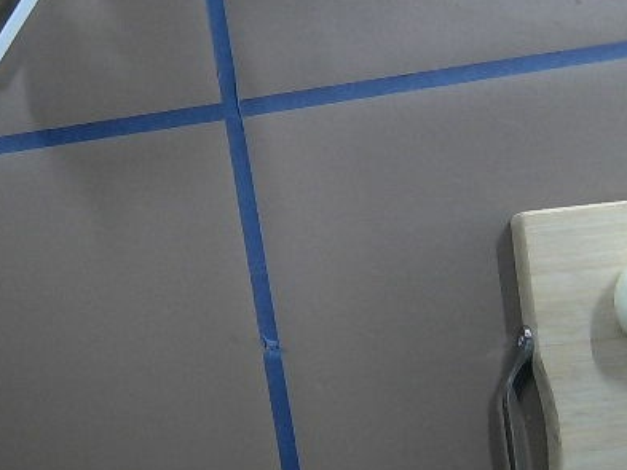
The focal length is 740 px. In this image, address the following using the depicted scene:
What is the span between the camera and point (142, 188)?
1.347 feet

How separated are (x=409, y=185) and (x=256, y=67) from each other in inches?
4.28

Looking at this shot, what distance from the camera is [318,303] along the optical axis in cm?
40.9

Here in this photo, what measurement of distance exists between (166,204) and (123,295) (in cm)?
5.6

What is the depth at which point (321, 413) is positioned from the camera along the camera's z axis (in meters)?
0.401

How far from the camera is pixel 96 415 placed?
0.392 m

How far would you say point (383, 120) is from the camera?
426 mm

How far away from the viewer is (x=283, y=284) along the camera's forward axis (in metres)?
0.409

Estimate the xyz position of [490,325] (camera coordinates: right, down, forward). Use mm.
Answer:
(98, 50, 414)

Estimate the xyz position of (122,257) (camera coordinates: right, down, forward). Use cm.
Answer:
(-10.6, 1.2, 40.4)

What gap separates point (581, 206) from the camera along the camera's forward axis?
41.4 centimetres

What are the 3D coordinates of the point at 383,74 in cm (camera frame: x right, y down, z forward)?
(3.9, -9.0, 42.9)

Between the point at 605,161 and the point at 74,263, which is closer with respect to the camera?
the point at 74,263

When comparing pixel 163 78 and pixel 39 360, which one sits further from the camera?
pixel 163 78

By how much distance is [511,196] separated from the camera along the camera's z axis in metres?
0.425

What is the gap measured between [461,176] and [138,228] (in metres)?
0.183

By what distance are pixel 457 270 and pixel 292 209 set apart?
0.097 meters

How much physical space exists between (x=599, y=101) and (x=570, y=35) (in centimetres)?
4.1

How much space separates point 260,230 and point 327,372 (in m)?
0.087

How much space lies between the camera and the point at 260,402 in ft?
1.309
